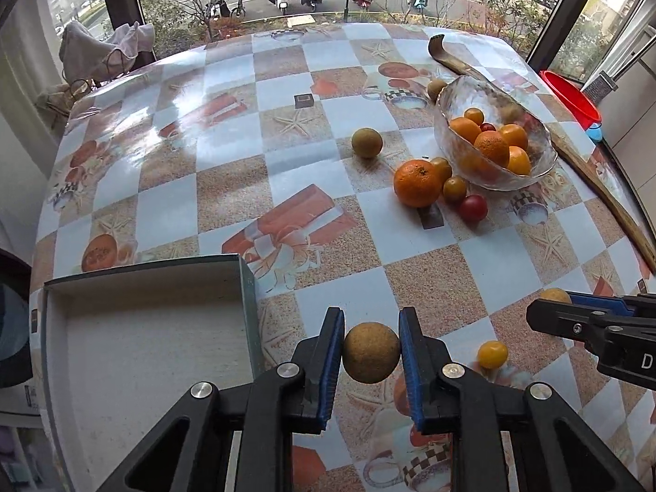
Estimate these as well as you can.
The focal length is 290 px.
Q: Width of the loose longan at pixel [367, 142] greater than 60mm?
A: Nope.
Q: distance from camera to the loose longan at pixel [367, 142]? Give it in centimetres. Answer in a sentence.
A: Looking through the camera, the loose longan at pixel [367, 142] is about 23.3cm away.
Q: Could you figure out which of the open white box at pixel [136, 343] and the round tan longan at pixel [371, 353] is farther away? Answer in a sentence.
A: Seen from the camera, of the open white box at pixel [136, 343] and the round tan longan at pixel [371, 353] the further one is the open white box.
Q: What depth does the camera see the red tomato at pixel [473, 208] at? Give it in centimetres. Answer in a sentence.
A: The red tomato at pixel [473, 208] sits 22.4cm from the camera.
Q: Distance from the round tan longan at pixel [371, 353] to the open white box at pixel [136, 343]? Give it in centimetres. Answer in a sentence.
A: The segment joining the open white box at pixel [136, 343] and the round tan longan at pixel [371, 353] has a length of 18.5cm.
